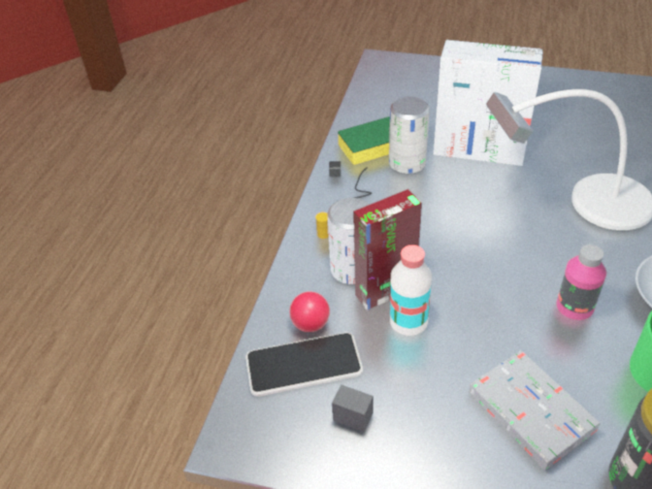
Prompt: Figure out whether the box @ (383, 244) or the spot at pixel (201, 206) is nearer the camera.
Response: The box @ (383, 244)

Prompt: please estimate depth for the ball @ (309, 311)
Response: 3.1ft

Prompt: Which sits closer to the camera, the spot at pixel (413, 147) or the spot at pixel (157, 389), in this frame?
Response: The spot at pixel (413, 147)

Prompt: Please tell me the depth of the spot at pixel (11, 482) as seen from the camera.
Response: 6.0ft

Prompt: What depth would a depth sensor at the camera report for the spot at pixel (70, 428)?
Response: 6.4ft

Prompt: Depth reading at the spot at pixel (570, 134)?
Response: 4.3ft

Prompt: Quick one: depth of the spot at pixel (501, 101)?
Response: 3.2ft

